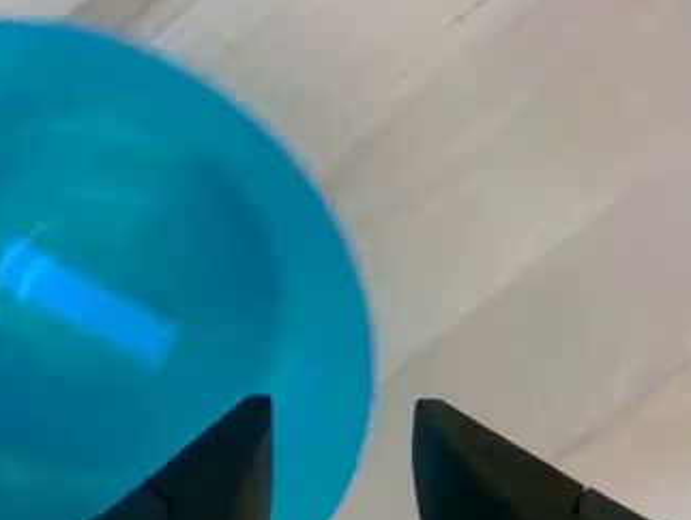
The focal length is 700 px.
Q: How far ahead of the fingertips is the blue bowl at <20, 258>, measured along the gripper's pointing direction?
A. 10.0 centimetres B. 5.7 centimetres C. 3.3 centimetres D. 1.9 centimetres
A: B
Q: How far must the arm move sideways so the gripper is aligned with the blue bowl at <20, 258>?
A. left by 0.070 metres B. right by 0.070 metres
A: A
